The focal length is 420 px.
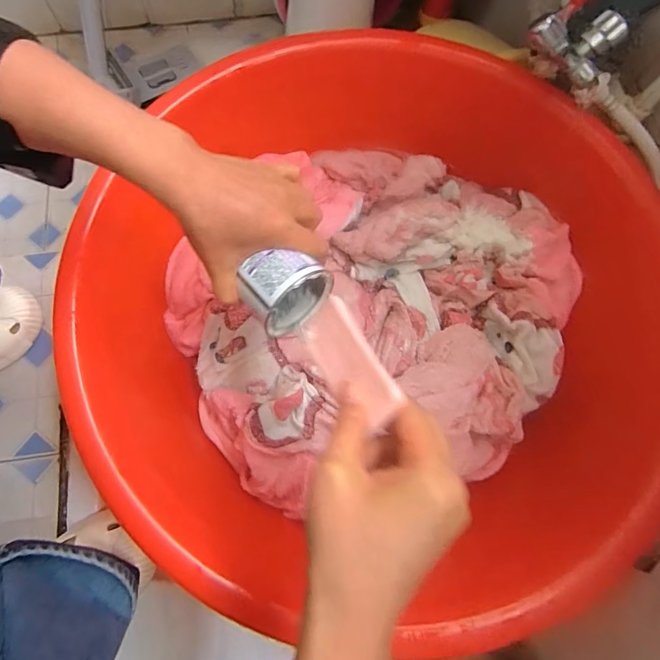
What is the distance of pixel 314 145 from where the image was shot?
0.605 metres

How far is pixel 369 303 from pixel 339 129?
268 mm

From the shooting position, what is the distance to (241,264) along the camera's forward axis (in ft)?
1.099

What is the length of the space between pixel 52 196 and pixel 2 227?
4.24 inches

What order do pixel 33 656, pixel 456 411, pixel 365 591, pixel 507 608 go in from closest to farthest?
pixel 365 591 → pixel 33 656 → pixel 507 608 → pixel 456 411

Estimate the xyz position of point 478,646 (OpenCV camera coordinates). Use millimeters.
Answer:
(114, 248, 374)

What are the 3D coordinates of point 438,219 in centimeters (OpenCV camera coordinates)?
(13.3, -14.2, 52.6)

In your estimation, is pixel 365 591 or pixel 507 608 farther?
pixel 507 608

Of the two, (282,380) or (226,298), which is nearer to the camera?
(226,298)

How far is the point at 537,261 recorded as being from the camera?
0.528m

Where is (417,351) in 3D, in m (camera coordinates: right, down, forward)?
(0.100, 0.022, 0.512)

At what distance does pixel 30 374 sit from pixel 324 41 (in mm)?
591

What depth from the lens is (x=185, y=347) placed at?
54.9 cm

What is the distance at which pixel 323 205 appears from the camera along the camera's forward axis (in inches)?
21.43

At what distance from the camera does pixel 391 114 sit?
0.576 m

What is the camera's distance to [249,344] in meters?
0.508

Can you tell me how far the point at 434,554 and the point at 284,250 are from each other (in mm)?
227

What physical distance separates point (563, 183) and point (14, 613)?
2.377 feet

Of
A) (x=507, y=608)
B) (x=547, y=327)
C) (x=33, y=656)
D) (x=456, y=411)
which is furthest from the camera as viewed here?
(x=547, y=327)

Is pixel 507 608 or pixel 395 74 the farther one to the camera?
pixel 395 74

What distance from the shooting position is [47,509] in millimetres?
522

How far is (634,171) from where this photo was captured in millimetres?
476

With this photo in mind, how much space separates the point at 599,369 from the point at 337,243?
1.096 ft
